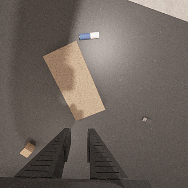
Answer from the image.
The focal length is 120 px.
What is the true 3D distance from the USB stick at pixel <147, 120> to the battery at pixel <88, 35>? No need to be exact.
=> 12 inches
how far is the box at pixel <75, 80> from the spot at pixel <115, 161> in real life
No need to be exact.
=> 10 inches
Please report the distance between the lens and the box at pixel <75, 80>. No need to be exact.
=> 13 inches
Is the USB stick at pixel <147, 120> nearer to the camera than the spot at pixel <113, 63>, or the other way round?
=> The spot at pixel <113, 63>
